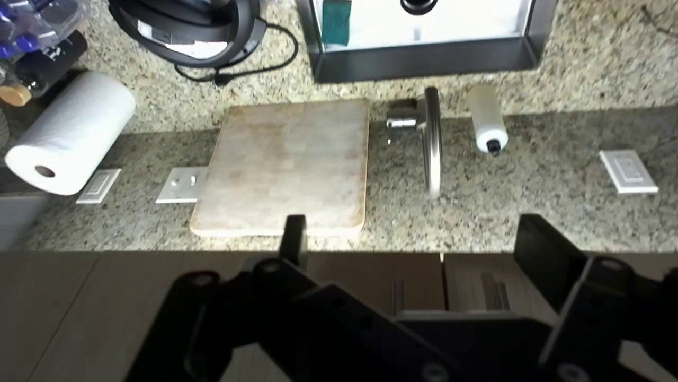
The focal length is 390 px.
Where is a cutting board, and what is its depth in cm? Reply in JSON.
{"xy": [291, 169], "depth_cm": 89.3}
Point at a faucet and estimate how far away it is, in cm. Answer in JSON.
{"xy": [431, 142], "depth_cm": 65.1}
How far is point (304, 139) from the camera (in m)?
0.939
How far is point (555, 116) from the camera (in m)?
0.953
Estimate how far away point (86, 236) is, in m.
0.922
